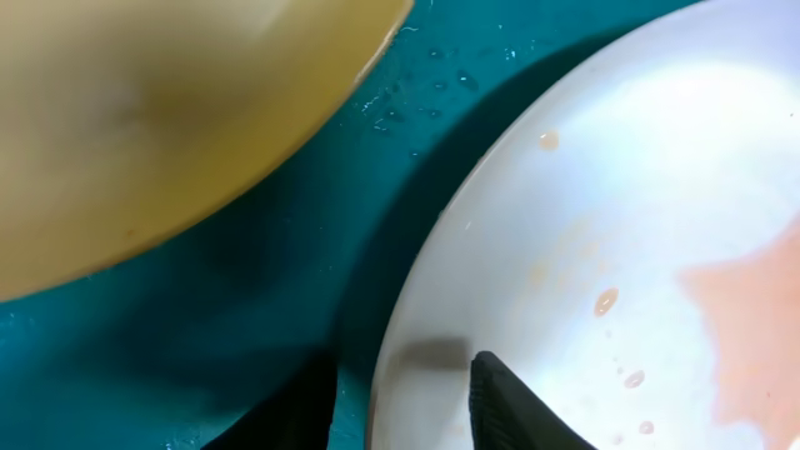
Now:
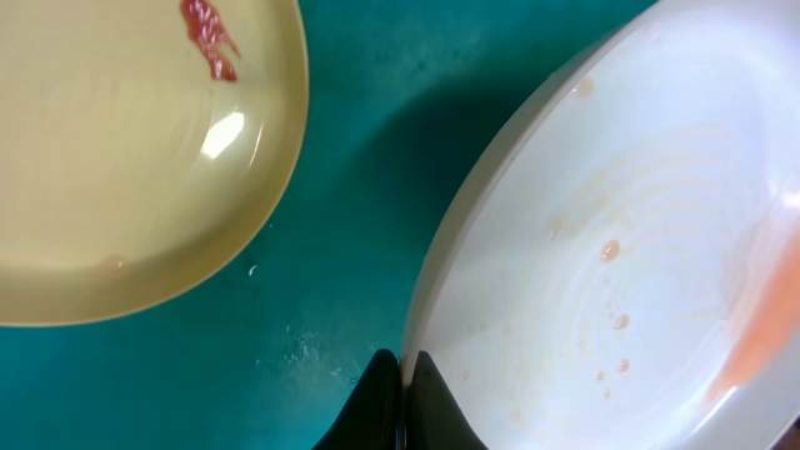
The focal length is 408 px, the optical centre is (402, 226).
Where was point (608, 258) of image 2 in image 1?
moved
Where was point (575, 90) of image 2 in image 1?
moved
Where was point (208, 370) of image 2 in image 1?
out of view
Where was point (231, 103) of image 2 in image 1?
out of view
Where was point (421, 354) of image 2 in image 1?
on the gripper
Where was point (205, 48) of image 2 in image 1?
out of view
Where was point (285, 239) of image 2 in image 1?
[304, 214]
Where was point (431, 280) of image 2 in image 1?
moved
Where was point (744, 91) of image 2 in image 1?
out of view
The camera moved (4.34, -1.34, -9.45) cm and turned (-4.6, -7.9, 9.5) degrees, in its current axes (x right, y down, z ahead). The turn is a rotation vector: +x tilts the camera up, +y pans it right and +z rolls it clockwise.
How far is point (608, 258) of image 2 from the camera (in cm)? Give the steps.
Match in image 1: it moved, so can't triangulate
Depth by eye ≈ 9.8 cm
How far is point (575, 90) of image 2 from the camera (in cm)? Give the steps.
Match in image 1: it moved, so can't triangulate
Depth by eye ≈ 8.2 cm
